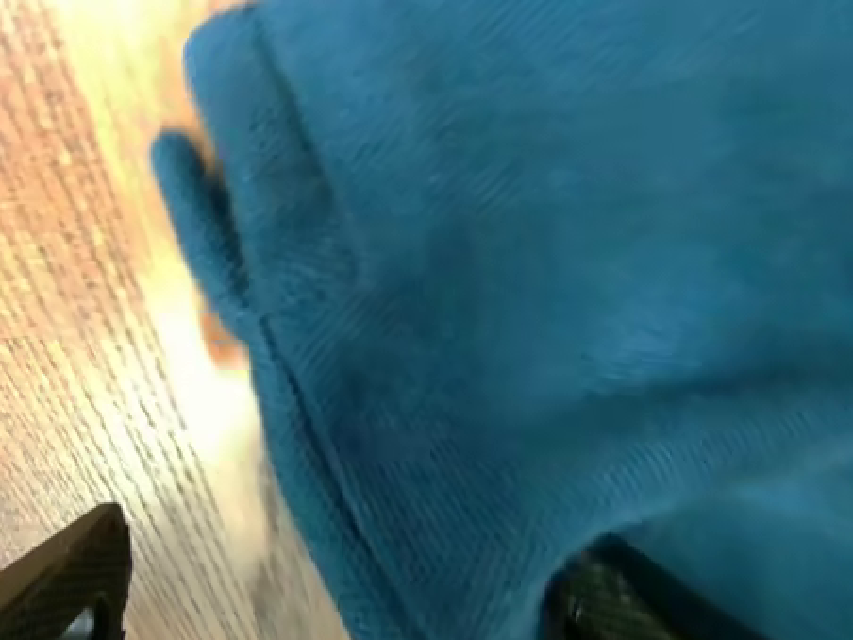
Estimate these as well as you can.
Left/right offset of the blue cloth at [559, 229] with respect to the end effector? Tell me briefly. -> Estimate: 2.9 centimeters to the right.
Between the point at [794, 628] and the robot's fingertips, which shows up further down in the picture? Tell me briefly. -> In the picture, the point at [794, 628] appears further down.
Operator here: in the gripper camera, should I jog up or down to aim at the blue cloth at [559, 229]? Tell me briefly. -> Looks like up.
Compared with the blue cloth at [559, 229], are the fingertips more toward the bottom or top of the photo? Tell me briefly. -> The fingertips are nearer the bottom of the photo than the blue cloth at [559, 229].
